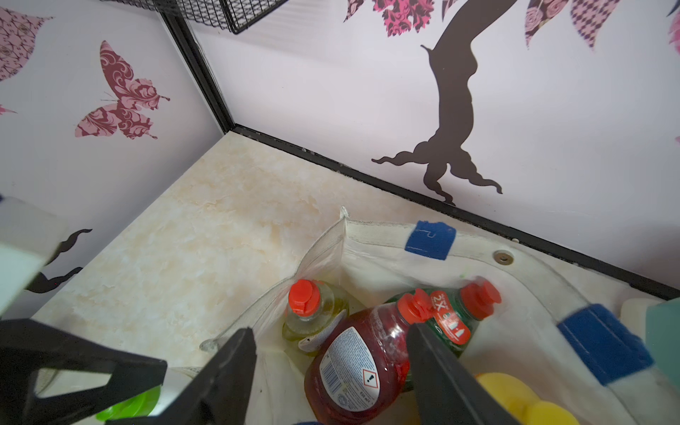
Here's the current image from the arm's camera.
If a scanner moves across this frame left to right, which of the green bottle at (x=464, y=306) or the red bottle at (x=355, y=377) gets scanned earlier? The red bottle.
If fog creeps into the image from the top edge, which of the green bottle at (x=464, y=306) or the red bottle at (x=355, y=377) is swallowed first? The green bottle.
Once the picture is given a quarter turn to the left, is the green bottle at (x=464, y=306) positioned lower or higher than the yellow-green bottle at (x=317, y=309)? Higher.
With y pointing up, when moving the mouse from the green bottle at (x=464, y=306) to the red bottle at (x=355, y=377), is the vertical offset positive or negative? Negative.
